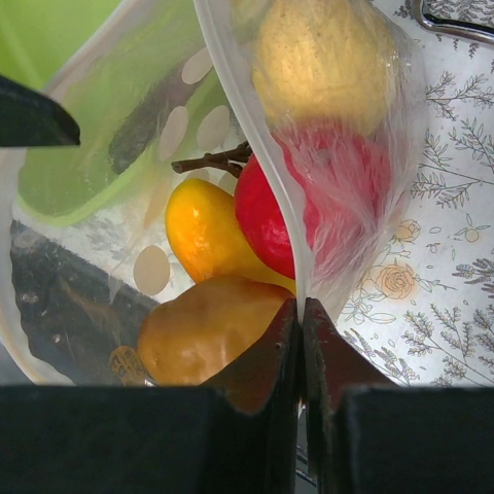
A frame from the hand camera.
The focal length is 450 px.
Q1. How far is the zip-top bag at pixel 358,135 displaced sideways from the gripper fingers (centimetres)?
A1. right: 2.5

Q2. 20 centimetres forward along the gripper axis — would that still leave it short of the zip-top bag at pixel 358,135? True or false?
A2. False.

